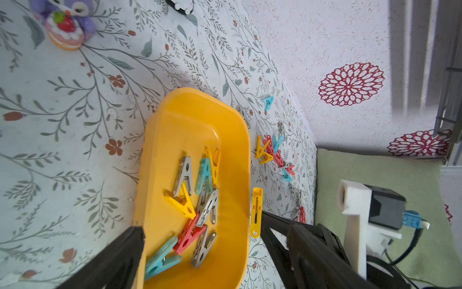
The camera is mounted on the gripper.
sideways and up-down TCP shift to the teal clothespin at <157, 265> (cm; count right and up as positive)	(-8, -13)
sideways alignment to the red clothespin at <191, 231> (cm; count right as positive)	-4
range to the yellow clothespin at <260, 152> from gripper tips (cm)	32
axial distance tip to the teal clothespin at <157, 265> (cm)	5
depth of the red clothespin at <191, 231> (cm)	24
